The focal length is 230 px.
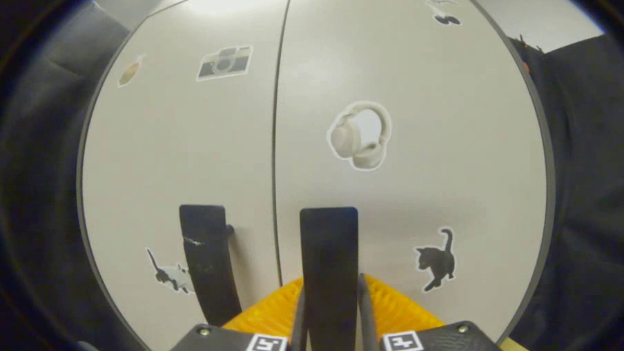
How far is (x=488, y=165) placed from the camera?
13.7cm

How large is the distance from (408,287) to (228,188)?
16.0 cm

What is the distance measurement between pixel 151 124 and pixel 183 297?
0.188 metres

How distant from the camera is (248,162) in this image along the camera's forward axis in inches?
6.07

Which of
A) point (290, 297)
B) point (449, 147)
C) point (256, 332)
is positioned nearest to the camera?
point (256, 332)

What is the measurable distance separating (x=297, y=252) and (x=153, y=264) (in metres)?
0.149

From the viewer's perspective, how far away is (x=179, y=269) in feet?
0.506

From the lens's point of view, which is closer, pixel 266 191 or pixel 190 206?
pixel 190 206

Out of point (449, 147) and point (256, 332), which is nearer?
point (256, 332)

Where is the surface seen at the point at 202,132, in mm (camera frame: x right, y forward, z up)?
(-89, 160, 40)

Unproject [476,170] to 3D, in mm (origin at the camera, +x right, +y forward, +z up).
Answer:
(128, 138, 6)

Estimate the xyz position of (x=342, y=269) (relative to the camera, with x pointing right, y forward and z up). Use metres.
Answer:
(0.016, 0.110, -0.059)

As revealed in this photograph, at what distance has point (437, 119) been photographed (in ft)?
0.472

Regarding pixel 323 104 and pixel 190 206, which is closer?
pixel 190 206

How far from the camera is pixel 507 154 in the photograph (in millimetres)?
135

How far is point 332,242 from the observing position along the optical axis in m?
0.111

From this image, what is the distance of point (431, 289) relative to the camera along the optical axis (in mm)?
135

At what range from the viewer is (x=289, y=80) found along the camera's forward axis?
0.156m

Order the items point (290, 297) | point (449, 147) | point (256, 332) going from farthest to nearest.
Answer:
point (449, 147), point (290, 297), point (256, 332)

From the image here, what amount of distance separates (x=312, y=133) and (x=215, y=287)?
131 mm

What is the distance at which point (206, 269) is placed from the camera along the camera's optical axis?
0.109 m

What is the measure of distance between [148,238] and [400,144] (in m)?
0.236

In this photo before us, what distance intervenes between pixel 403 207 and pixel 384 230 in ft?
0.074
